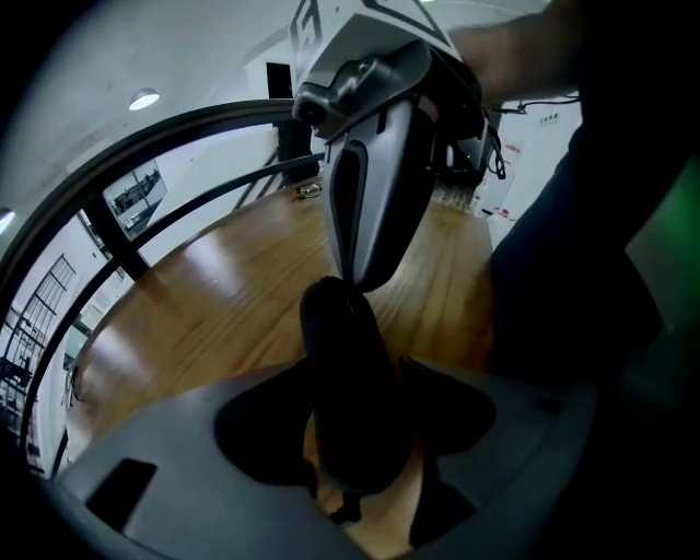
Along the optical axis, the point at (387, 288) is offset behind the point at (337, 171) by 4.2 in.
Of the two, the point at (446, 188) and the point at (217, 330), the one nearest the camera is the point at (217, 330).
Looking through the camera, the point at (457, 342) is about 6.0 in away.
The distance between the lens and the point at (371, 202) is 3.0 in.
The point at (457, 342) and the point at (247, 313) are 9.4 in apart.
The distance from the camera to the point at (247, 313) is 6.9 in.
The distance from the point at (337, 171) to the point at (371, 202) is 1.7 in.
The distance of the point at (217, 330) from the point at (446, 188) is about 153.9 in.
